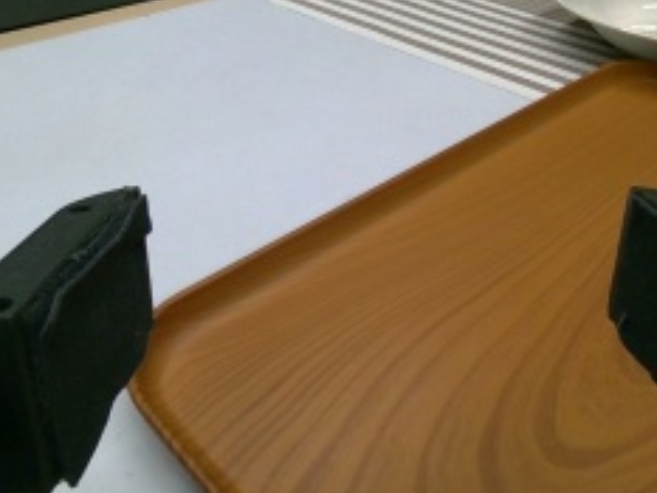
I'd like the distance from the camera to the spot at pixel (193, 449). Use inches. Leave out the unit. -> 7.1
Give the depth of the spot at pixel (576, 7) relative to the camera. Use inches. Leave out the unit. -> 16.9
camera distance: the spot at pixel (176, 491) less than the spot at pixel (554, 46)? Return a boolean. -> true
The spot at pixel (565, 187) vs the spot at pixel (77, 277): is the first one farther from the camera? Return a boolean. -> true
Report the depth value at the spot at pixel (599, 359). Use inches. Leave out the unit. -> 8.1
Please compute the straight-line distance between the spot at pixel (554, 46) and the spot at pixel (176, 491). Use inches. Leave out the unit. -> 16.0
